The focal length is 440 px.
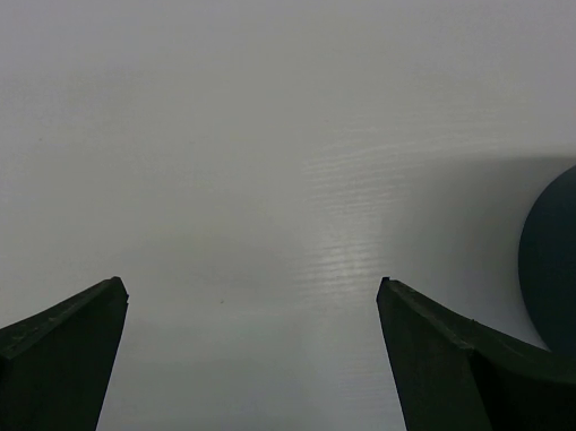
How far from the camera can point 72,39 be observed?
304 mm

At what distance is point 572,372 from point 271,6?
304mm

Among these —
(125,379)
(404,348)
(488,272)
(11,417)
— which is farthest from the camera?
(488,272)

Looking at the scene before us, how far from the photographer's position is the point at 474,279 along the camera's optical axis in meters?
0.279

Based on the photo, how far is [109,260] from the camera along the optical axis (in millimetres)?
272

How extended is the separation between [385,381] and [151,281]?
0.155 meters

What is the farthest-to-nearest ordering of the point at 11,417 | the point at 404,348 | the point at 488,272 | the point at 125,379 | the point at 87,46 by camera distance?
the point at 87,46 → the point at 488,272 → the point at 125,379 → the point at 404,348 → the point at 11,417

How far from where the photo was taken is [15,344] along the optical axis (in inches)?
3.45

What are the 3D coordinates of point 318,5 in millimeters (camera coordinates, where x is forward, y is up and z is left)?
(317, 147, -21)

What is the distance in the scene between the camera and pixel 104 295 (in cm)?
12.9

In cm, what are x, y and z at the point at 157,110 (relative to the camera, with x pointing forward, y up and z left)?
(29.5, 7.0, 8.7)

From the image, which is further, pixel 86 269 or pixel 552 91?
pixel 552 91

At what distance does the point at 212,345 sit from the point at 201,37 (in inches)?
8.12

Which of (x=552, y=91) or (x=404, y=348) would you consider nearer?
(x=404, y=348)

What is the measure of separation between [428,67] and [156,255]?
221mm

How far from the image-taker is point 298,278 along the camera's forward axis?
10.80 inches

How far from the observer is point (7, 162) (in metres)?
0.283

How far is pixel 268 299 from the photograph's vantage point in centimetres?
27.1

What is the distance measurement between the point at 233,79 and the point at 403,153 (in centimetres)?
12.3

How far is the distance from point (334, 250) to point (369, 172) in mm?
57

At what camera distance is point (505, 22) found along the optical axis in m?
0.321

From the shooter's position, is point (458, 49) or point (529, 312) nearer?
point (529, 312)

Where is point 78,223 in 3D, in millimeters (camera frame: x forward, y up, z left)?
(276, -5, 133)
